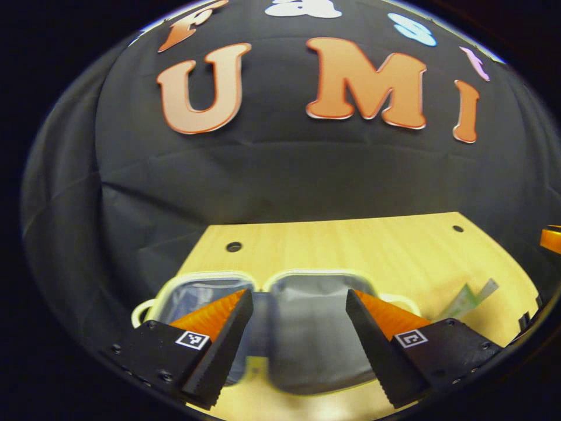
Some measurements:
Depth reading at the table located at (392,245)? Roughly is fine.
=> ~494 mm.
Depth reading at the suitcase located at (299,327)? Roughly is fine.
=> ~284 mm.
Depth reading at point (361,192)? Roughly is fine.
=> ~576 mm.
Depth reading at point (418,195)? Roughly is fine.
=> ~554 mm.
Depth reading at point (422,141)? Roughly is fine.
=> ~433 mm.
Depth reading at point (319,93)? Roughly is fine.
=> ~402 mm.
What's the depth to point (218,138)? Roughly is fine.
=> ~504 mm.
